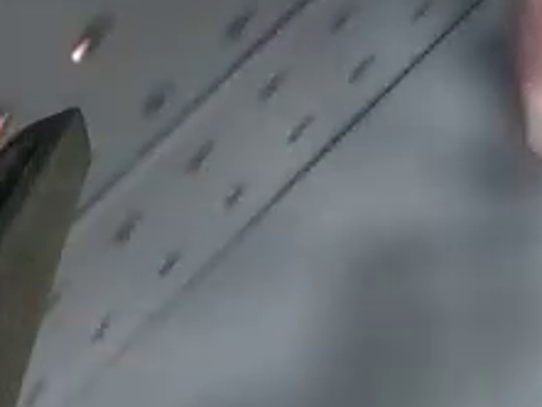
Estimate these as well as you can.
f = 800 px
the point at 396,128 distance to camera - 23 cm.
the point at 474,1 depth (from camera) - 23 cm.
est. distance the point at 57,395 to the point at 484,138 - 13 cm.
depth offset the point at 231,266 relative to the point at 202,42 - 5 cm.
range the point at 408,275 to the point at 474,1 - 9 cm.
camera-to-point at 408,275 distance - 21 cm.
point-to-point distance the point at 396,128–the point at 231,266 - 6 cm.
